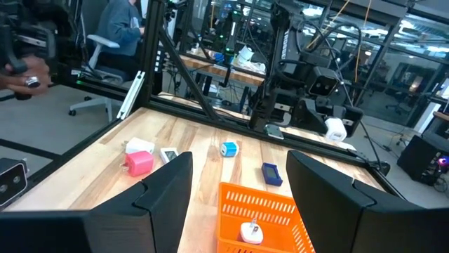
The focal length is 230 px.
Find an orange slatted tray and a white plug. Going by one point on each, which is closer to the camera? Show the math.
Orange slatted tray: pixel (263, 210), depth ≈ 38.3 cm
White plug: pixel (250, 232), depth ≈ 31.9 cm
Depths: 31.9 < 38.3
Closer: white plug
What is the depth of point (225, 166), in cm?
52.2
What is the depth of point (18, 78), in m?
0.38
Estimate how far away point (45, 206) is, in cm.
31.1
